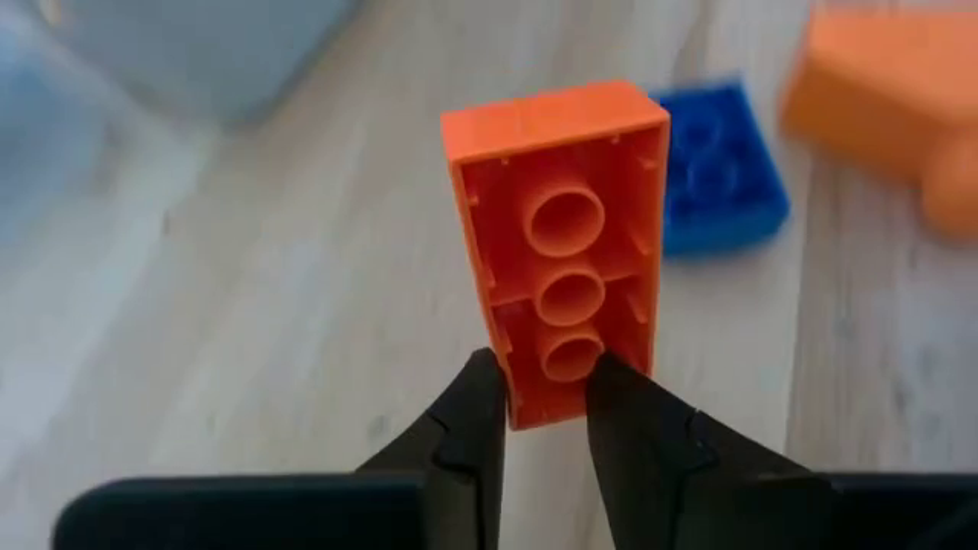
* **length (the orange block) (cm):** 5
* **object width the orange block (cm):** 3
